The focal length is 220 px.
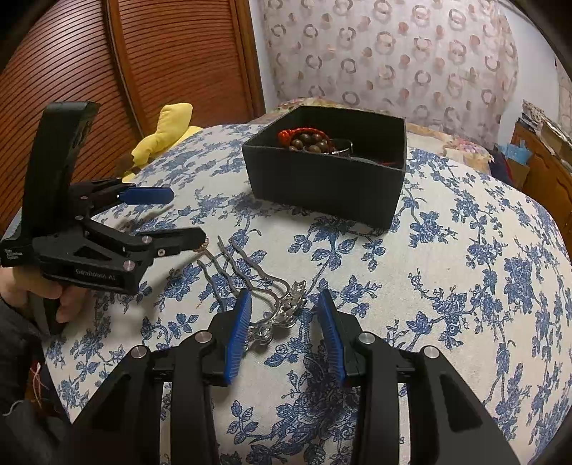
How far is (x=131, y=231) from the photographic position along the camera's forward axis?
8.16 inches

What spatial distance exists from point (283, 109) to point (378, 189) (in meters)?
1.257

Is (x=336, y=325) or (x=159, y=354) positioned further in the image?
(x=336, y=325)

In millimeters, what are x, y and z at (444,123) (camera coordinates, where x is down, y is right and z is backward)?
(-1021, 1394, -1334)

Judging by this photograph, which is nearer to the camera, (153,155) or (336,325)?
(336,325)

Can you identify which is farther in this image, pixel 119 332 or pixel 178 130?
pixel 178 130

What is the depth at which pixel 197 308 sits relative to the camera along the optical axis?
0.460 feet

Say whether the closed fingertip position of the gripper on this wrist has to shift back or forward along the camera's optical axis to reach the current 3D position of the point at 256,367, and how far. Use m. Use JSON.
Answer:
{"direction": "back", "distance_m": 0.018}

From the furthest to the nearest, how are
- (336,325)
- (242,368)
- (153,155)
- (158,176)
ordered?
(153,155), (158,176), (242,368), (336,325)

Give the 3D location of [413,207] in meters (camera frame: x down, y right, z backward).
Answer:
(-0.031, 0.120, -0.179)

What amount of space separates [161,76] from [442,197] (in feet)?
3.279

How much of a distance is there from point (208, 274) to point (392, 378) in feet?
0.459

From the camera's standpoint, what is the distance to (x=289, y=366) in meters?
0.110

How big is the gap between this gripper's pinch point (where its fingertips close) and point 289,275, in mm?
25

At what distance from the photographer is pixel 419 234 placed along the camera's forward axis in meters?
0.159

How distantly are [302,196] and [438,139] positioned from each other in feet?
3.892

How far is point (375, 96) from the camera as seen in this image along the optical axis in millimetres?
1514

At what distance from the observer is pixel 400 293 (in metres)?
0.130

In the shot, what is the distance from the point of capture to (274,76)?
176.6cm

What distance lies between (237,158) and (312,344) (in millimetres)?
244

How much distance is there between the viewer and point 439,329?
4.22 inches

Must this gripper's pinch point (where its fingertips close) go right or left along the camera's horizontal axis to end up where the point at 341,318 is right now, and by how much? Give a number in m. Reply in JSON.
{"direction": "right", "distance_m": 0.024}

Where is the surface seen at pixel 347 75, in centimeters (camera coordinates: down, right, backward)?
(-145.9, 55.0, -147.6)

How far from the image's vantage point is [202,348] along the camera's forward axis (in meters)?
0.066

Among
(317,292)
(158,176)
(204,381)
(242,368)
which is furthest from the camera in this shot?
(158,176)

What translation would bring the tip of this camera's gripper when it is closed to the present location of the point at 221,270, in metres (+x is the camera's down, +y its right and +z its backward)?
(-0.014, -0.048, -0.030)

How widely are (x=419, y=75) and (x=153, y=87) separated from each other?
187.2cm
